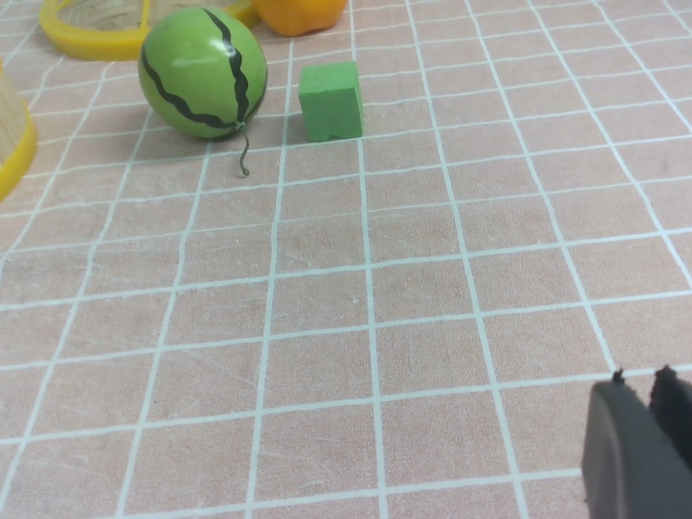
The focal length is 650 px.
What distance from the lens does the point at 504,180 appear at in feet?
1.200

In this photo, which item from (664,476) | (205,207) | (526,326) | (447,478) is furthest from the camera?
(205,207)

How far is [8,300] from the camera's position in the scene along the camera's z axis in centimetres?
34.5

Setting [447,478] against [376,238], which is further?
[376,238]

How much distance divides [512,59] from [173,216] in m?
0.262

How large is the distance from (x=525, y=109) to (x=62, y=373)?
0.306 meters

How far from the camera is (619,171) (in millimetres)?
359

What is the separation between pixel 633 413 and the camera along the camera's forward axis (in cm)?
9.4

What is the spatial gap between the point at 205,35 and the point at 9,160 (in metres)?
0.146

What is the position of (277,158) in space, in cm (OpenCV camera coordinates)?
(-4.2, -6.3, 41.1)

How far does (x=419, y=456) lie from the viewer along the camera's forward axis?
24.6cm

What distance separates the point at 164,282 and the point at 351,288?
3.83 inches

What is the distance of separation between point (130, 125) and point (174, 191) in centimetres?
9.6

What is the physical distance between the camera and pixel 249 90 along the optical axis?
1.328ft

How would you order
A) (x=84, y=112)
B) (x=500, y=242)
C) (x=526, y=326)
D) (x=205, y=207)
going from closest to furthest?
(x=526, y=326), (x=500, y=242), (x=205, y=207), (x=84, y=112)

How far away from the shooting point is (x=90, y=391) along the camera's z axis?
0.958 ft

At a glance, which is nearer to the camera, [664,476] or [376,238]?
[664,476]

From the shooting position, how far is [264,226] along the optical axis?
14.23 inches

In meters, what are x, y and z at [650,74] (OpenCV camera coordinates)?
(0.202, -0.123, 0.429)

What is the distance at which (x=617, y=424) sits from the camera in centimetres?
9.2

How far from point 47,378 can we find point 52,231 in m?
0.112

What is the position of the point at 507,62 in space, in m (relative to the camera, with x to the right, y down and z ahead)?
(0.115, -0.140, 0.464)
